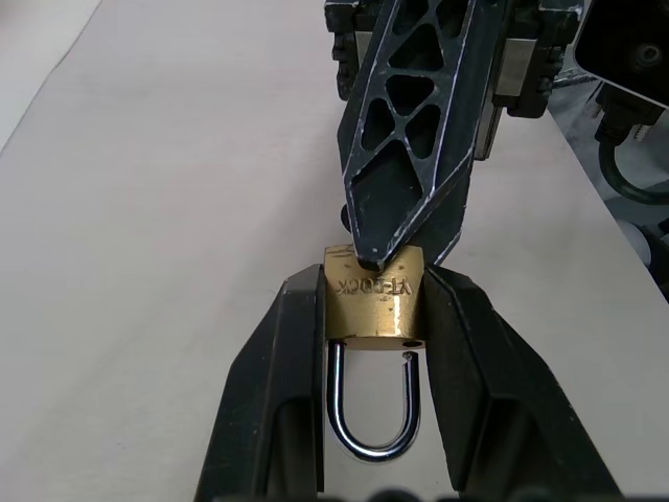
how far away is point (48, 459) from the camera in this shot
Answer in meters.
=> 0.157 m
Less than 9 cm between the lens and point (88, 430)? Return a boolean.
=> False
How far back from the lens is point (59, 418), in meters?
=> 0.166 m
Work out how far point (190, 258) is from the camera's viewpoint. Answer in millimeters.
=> 215 mm
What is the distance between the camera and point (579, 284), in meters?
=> 0.210 m
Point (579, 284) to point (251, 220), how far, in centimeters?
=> 17.6 cm
